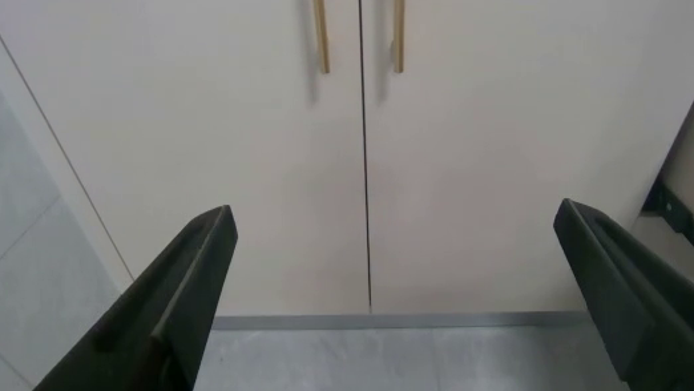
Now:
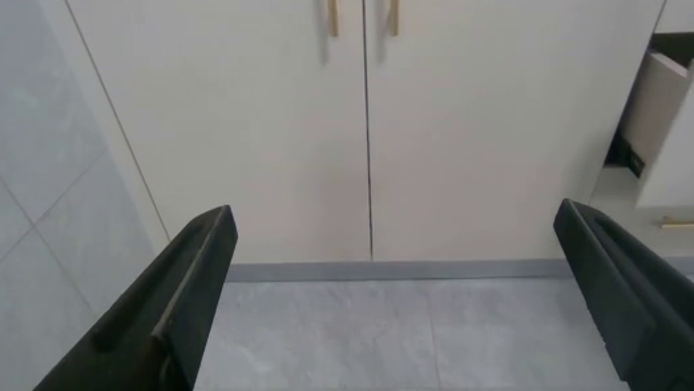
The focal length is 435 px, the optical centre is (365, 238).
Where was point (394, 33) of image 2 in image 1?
[398, 70]
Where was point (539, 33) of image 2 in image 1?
[573, 68]
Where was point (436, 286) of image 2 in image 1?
[443, 336]
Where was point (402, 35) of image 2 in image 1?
[406, 71]
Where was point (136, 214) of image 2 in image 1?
[99, 267]
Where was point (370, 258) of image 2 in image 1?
[369, 311]
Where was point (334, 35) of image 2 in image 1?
[325, 71]
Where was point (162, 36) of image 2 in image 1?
[117, 70]
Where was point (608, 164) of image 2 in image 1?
[645, 211]
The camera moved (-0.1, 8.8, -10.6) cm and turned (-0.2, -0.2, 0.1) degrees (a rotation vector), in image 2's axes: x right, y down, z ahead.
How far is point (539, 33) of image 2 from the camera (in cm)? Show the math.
Match in image 1: (573, 68)
Lens distortion: small
Without the rotation = (573, 68) rotated by (0.2, 0.2, -0.1) degrees = (575, 66)
Disparity in x = 575 - 539 = 36 px
Pixels from centre = 575 - 365 = 210 px
Depth = (focal length * move right - pixels from centre * move ahead) / disparity = (435 * (-0.1) - 210 * (-10.6)) / 36 = (-43.5 - (-2226)) / 36 = 2182.5 / 36 = 60.6 cm
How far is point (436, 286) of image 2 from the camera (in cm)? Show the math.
Match in image 1: (443, 336)
Lens distortion: small
Without the rotation = (443, 336) rotated by (0.2, 0.2, -0.1) degrees = (445, 334)
Disparity in y = 334 - 286 = 48 px
Pixels from centre = 334 - 238 = 96 px
Depth = (focal length * move down - pixels from centre * move ahead) / disparity = (435 * 8.8 - 96 * (-10.6)) / 48 = (3828 - (-1017.6)) / 48 = 4845.6 / 48 = 101.0 cm
